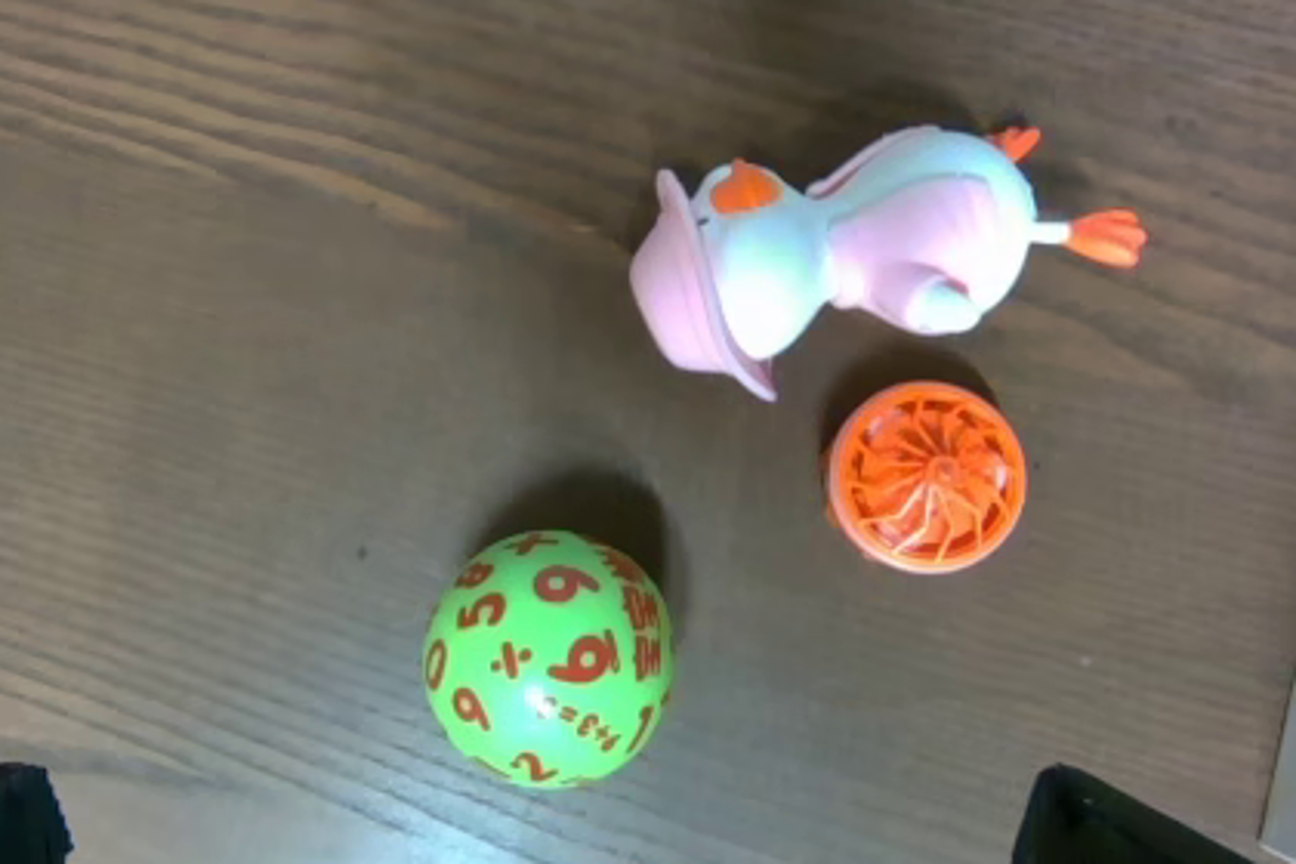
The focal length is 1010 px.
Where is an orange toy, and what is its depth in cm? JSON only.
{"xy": [927, 461], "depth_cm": 26.9}
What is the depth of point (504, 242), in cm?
31.1
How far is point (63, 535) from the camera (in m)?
0.317
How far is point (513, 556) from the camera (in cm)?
25.1
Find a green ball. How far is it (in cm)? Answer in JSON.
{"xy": [550, 655], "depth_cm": 23.5}
